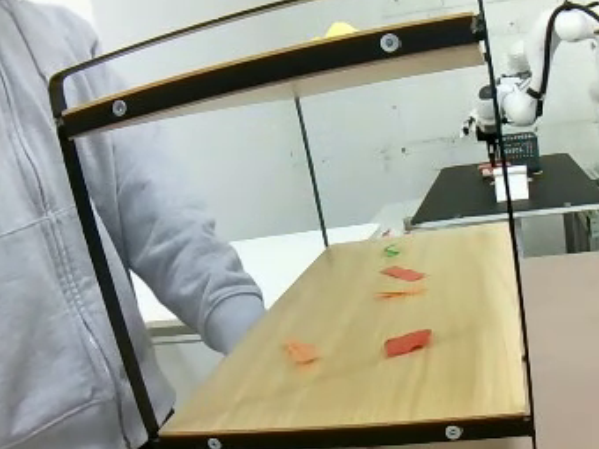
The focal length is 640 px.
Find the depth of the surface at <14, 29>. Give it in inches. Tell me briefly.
In this image, the depth of the surface at <14, 29> is roughly 23.4 in.

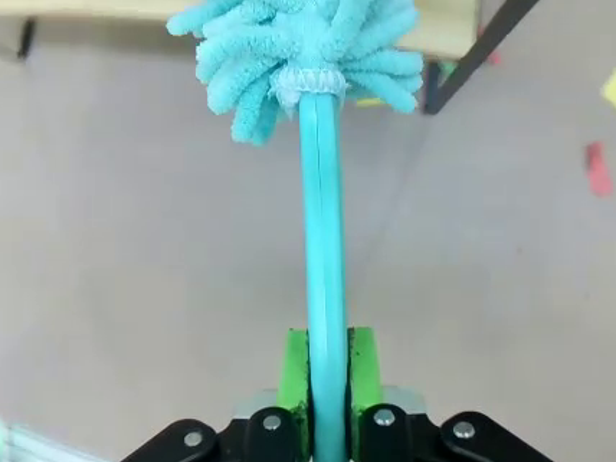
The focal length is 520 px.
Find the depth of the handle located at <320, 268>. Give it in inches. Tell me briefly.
In this image, the depth of the handle located at <320, 268> is roughly 4.9 in.

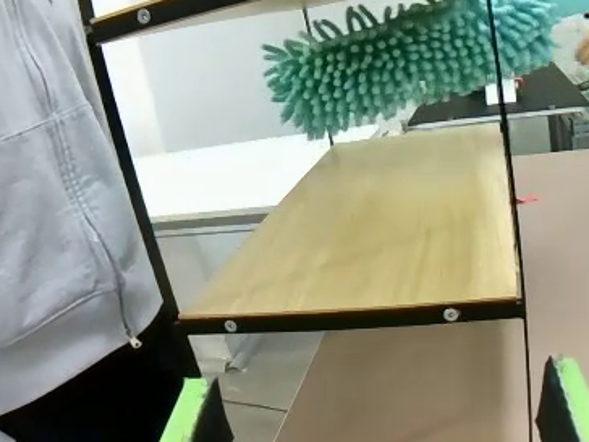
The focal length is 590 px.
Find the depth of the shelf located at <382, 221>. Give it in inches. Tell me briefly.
In this image, the depth of the shelf located at <382, 221> is roughly 16.6 in.

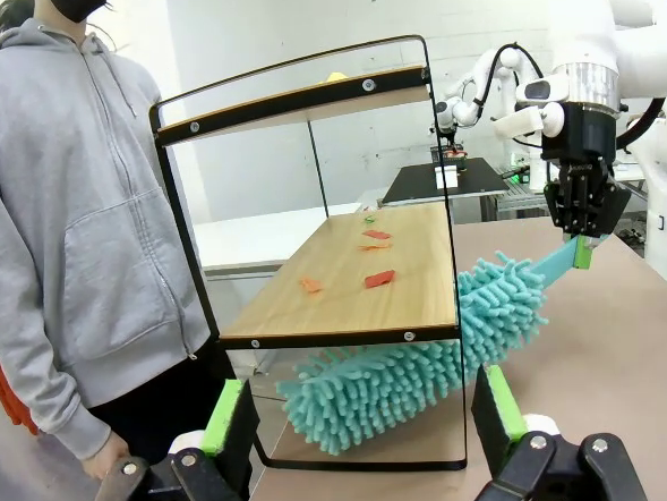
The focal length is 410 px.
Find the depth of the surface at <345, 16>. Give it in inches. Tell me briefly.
In this image, the depth of the surface at <345, 16> is roughly 121.9 in.

